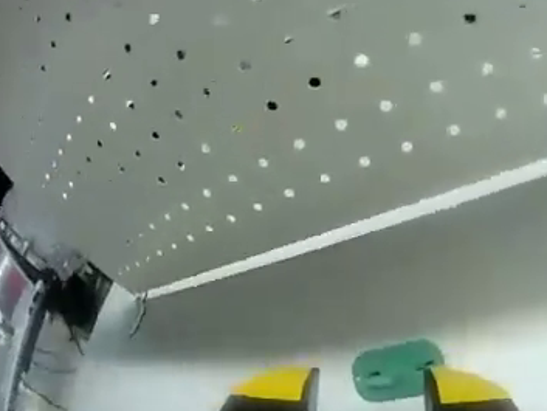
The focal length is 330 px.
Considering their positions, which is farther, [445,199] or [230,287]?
[230,287]

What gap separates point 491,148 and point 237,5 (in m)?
0.144

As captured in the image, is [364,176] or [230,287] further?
[230,287]

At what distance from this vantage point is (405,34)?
0.383 ft

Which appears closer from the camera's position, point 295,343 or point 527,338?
point 527,338

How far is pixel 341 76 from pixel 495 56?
0.071 meters

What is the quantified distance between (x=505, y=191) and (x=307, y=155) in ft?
0.376

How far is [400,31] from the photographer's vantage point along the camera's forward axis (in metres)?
0.116

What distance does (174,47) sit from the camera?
149mm

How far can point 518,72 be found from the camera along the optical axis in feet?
0.354

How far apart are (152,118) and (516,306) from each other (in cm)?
21.5

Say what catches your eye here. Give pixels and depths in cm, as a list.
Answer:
- plate [361,20]: 11.9 cm
- green hook assembly [392,369]: 12.1 cm

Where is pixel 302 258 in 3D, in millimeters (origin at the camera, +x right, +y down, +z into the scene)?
(20, 37, 231)

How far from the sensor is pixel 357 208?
0.193m

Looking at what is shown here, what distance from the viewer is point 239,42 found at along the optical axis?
14.0 cm

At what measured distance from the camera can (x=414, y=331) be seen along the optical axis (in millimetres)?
137

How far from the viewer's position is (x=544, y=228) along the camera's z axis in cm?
11.9

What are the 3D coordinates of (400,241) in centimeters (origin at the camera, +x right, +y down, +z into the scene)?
(7.4, 2.1, 18.1)
